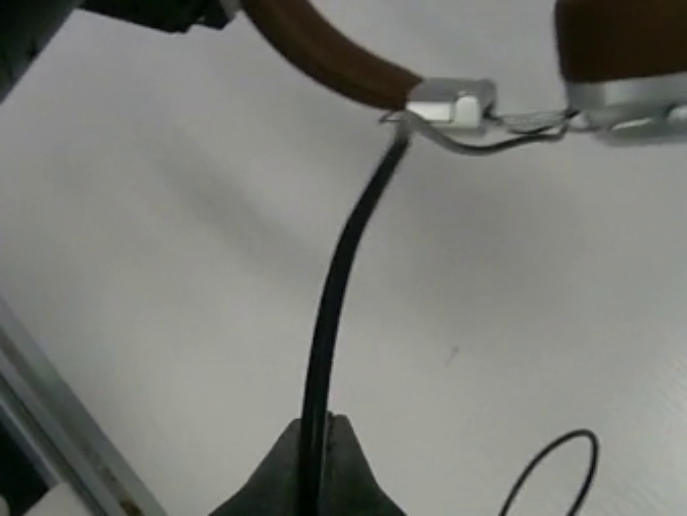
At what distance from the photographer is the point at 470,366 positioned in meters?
0.449

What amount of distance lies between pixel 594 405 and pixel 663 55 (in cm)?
25.0

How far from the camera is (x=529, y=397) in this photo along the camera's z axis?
1.431 ft

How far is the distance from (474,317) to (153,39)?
29.6cm

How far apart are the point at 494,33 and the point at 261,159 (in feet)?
0.540

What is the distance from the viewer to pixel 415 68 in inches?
20.19

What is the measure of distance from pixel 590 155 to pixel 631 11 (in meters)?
0.255

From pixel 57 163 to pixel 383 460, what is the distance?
0.985 feet

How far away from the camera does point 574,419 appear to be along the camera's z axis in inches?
16.82

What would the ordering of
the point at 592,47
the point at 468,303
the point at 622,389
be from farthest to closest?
1. the point at 468,303
2. the point at 622,389
3. the point at 592,47

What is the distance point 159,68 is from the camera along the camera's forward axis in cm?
55.8

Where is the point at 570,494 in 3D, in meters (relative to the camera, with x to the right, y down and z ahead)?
(0.120, 0.126, 0.416)

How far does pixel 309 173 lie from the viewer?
507 mm

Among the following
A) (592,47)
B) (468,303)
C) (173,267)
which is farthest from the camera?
(173,267)

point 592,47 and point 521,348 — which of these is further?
point 521,348

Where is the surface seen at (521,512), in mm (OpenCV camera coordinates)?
(95, 136, 419)

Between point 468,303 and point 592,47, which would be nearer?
point 592,47

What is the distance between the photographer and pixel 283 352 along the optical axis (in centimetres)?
47.6

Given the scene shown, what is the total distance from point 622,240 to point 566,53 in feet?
0.759

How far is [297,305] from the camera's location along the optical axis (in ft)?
1.583

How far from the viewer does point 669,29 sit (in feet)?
0.721

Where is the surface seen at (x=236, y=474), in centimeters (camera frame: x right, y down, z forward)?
(-6.2, 12.6, 46.0)

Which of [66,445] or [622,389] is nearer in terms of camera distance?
[622,389]
